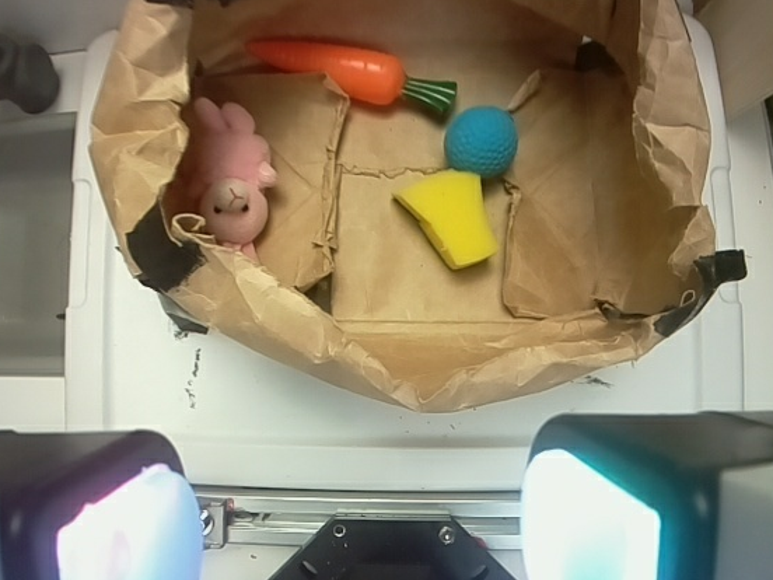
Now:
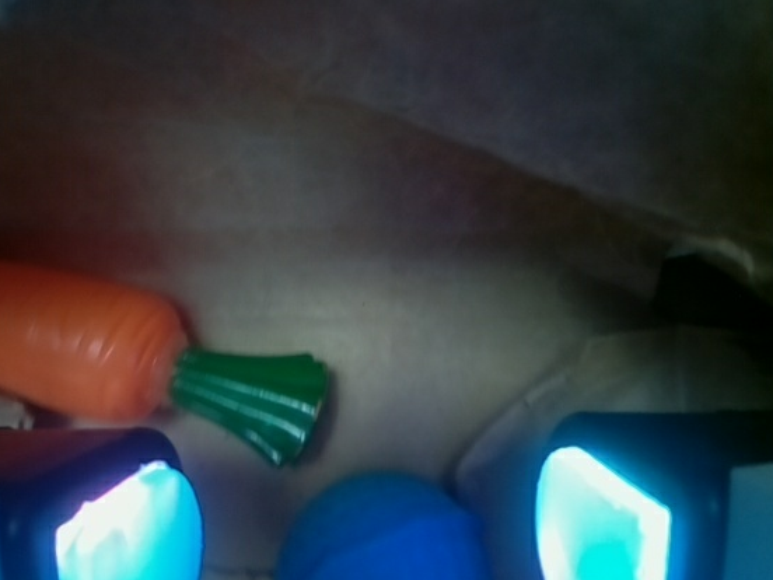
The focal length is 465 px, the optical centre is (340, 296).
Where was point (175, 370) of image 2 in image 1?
[404, 81]
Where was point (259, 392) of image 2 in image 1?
[434, 87]
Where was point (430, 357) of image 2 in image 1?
[491, 88]
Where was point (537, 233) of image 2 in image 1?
[530, 39]
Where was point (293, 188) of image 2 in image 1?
[442, 21]
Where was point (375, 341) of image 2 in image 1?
[470, 82]
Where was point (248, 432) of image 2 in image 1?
[430, 101]
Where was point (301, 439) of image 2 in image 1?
[449, 103]
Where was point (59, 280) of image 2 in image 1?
[362, 51]
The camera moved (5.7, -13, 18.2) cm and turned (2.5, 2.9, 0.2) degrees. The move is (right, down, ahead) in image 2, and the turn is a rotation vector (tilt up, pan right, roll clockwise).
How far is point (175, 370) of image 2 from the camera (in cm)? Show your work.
In image 1: (404, 81)
Lens distortion: small
Without the rotation = (404, 81) rotated by (-2.5, -2.9, -0.2) degrees = (378, 106)
Parallax in y = 106 - 370 = -264 px
Pixels from centre = 106 - 296 = -190 px
Depth = (focal length * move down - pixels from centre * move ahead) / parallax = (465 * (-13) - (-190) * 18.2) / (-264) = (-6045 - (-3458)) / (-264) = -2587 / (-264) = 9.8 cm
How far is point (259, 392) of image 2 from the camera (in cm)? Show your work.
In image 1: (434, 87)
Lens distortion: small
Without the rotation = (434, 87) rotated by (-2.5, -2.9, -0.2) degrees = (408, 112)
Parallax in y = 112 - 392 = -280 px
Pixels from centre = 112 - 296 = -184 px
Depth = (focal length * move down - pixels from centre * move ahead) / parallax = (465 * (-13) - (-184) * 18.2) / (-280) = (-6045 - (-3348.8)) / (-280) = -2696.2 / (-280) = 9.6 cm
